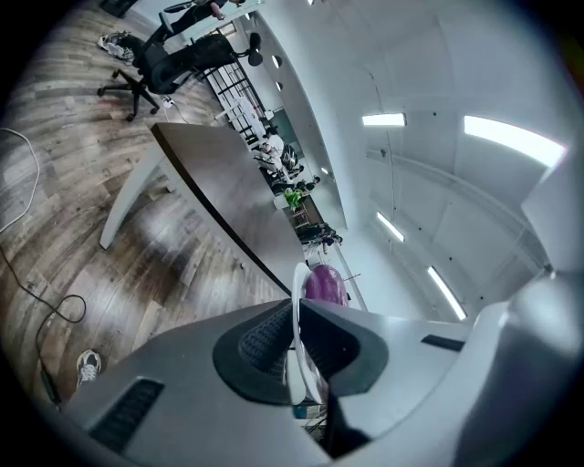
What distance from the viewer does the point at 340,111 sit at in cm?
296.3

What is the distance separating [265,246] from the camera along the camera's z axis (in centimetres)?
55.2

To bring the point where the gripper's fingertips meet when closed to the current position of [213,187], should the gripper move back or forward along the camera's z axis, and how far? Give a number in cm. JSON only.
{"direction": "forward", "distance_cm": 23.9}

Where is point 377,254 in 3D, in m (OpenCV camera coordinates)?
(2.837, 0.777, 4.279)

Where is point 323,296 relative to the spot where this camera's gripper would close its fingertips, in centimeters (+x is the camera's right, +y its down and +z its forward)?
(2.1, 1.1, 1.9)

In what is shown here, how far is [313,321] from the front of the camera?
83mm

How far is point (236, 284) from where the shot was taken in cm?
134.4

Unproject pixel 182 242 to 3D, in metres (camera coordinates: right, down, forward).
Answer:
(-0.866, 0.077, 0.906)

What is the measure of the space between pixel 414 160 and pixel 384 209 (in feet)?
6.758

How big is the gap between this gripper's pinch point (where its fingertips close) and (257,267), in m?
0.401

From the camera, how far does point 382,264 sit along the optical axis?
3.989 m

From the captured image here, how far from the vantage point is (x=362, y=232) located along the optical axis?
16.781ft

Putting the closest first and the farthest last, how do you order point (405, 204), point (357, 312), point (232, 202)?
1. point (357, 312)
2. point (232, 202)
3. point (405, 204)

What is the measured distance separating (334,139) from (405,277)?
463.5 centimetres

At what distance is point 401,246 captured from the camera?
3.650m

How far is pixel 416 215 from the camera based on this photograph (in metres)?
2.862

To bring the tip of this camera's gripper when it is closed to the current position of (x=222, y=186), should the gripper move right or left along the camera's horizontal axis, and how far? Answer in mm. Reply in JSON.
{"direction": "left", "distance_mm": 235}

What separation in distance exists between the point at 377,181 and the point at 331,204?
6.313 feet

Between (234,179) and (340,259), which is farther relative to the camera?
(340,259)

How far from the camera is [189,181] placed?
270 mm

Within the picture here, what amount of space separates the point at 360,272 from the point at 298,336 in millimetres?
4795

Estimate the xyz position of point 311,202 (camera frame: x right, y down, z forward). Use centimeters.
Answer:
(67.9, -114.7, 529.0)

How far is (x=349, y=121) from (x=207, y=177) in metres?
4.451

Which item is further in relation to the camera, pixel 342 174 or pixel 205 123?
pixel 342 174

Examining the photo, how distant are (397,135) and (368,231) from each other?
3491mm

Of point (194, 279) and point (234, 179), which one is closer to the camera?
point (234, 179)

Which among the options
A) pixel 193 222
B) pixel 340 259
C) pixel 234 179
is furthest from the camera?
pixel 340 259
